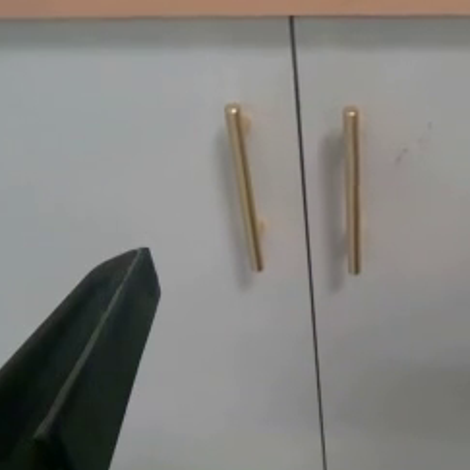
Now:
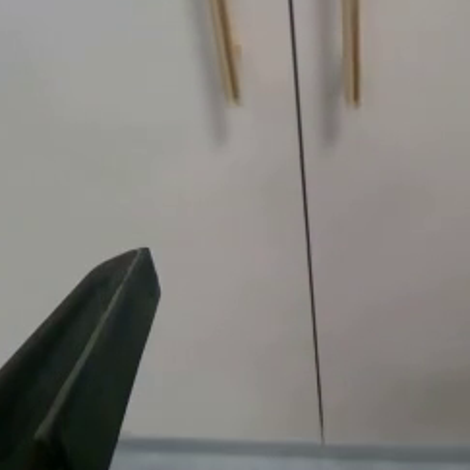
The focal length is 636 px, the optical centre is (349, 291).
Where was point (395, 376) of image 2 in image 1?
[391, 454]
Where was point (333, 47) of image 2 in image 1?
[339, 226]
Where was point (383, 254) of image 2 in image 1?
[380, 366]
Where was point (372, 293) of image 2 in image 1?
[370, 393]
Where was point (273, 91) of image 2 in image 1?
[290, 255]
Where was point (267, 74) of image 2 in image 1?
[285, 244]
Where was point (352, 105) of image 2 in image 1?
[354, 272]
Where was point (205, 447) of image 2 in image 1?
out of view
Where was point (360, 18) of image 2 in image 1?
[360, 208]
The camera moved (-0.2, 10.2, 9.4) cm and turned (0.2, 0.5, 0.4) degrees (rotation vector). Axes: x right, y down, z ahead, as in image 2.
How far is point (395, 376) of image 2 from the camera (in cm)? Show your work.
Match in image 1: (391, 454)
Lens distortion: small
Corrected for the turn = (391, 454) rotated by (-0.2, -0.5, -0.4) degrees = (387, 456)
Disparity in y = 456 - 376 = 80 px
Pixels from centre = 456 - 291 = 165 px
Depth = (focal length * move down - pixels from centre * move ahead) / disparity = (636 * 10.2 - 165 * 9.4) / 80 = (6487.2 - 1551) / 80 = 4936.2 / 80 = 61.7 cm
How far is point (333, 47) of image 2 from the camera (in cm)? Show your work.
Match in image 1: (339, 226)
Lens distortion: small
Corrected for the turn = (339, 226) rotated by (-0.2, -0.5, -0.4) degrees = (333, 228)
Disparity in y = 228 - 47 = 181 px
Pixels from centre = 228 - 291 = -63 px
Depth = (focal length * move down - pixels from centre * move ahead) / disparity = (636 * 10.2 - (-63) * 9.4) / 181 = (6487.2 - (-592.2)) / 181 = 7079.4 / 181 = 39.1 cm
